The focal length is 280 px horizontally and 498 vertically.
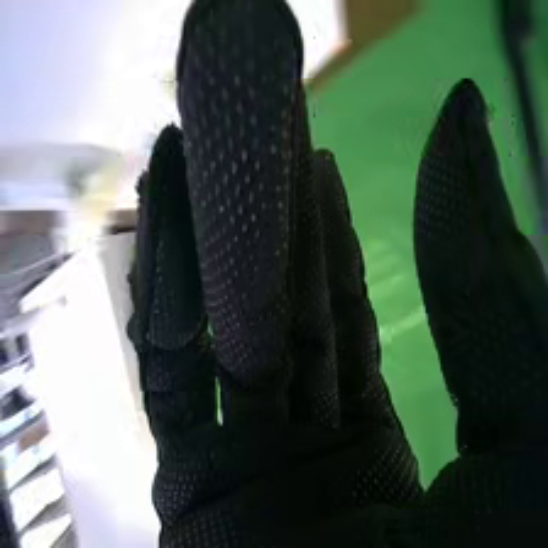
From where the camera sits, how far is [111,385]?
8.599 feet

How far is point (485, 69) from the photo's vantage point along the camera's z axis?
36.2cm

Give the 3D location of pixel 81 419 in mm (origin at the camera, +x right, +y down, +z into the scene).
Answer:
(-1921, 818, 2701)

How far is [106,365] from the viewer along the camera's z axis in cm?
262.0

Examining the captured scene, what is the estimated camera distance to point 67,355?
8.815ft

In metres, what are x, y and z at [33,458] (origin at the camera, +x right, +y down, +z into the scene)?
(-3.190, 1.374, 3.590)

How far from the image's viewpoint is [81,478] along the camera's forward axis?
2.743 meters

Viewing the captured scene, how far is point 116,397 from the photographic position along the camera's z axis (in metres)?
2.619

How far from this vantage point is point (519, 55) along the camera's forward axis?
0.325 m

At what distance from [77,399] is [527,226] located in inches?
132.28

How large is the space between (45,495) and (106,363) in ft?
6.932

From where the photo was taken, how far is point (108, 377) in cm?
262.1

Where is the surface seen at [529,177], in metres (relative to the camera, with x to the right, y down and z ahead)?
(0.311, -0.066, 0.337)

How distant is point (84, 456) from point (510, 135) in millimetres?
3434

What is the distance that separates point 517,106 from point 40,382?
3.687 metres

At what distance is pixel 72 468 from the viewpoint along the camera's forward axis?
276.3 centimetres
